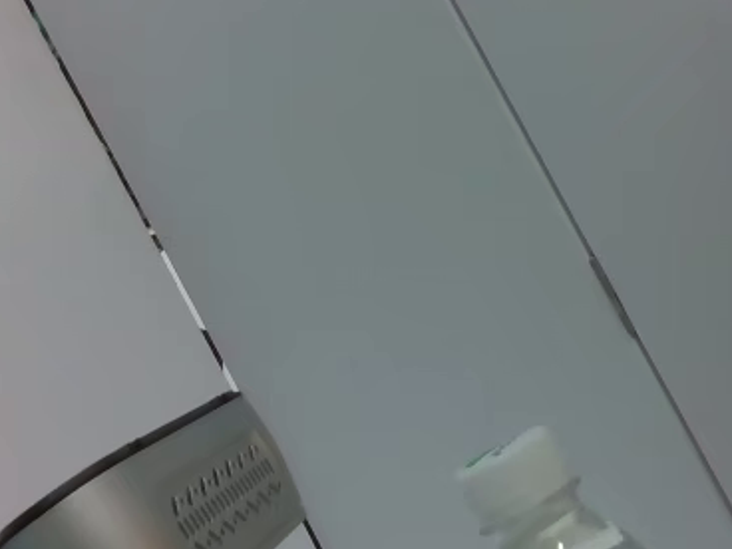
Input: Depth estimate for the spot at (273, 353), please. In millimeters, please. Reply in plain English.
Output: From the viewpoint of this photo, the spot at (273, 353) is 894 mm away.
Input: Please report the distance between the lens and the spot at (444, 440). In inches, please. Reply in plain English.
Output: From the viewpoint of this photo, the spot at (444, 440) is 30.9 in away.
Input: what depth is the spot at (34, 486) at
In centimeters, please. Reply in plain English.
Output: Relative to the camera, the spot at (34, 486) sits at a depth of 86.2 cm.
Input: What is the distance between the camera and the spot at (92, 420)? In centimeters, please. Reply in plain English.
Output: The spot at (92, 420) is at a depth of 89.4 cm.
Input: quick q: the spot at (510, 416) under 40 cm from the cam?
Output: no
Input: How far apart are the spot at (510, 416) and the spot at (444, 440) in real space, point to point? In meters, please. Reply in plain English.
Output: The distance of the spot at (510, 416) from the spot at (444, 440) is about 0.070 m.
